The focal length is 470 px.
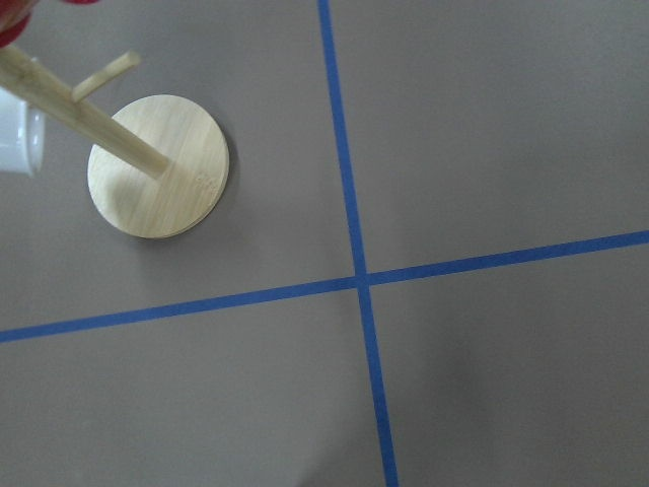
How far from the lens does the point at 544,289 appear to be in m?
0.373

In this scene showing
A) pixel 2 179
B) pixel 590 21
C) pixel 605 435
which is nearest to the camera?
pixel 605 435

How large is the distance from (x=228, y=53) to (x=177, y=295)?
0.223 metres

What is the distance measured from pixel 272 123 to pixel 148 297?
0.611 ft

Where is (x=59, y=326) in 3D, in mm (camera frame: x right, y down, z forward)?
(-233, 70, 414)

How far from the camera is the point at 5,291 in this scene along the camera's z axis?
42.3cm

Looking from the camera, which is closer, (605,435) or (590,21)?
(605,435)

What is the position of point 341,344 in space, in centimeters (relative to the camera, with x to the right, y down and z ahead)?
(1.3, 8.0, 38.4)

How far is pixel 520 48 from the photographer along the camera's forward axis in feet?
1.313

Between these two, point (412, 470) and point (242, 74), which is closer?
point (412, 470)

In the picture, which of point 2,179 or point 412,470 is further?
point 2,179

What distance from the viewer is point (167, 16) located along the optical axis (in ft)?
1.449

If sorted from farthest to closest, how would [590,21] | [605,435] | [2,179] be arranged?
[2,179], [590,21], [605,435]

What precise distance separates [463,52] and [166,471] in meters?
0.431

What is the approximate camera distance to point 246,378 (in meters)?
0.389

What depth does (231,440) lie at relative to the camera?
38.4 cm

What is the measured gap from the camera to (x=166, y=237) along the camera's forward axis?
0.413 meters

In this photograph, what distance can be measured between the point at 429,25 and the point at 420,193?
0.150m

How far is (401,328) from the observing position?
38.1cm

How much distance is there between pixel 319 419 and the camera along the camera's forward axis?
37.9 cm

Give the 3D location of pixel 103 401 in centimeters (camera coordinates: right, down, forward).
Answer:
(-18.8, 13.2, 40.0)

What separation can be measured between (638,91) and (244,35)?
340mm

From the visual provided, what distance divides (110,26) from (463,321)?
1.378ft
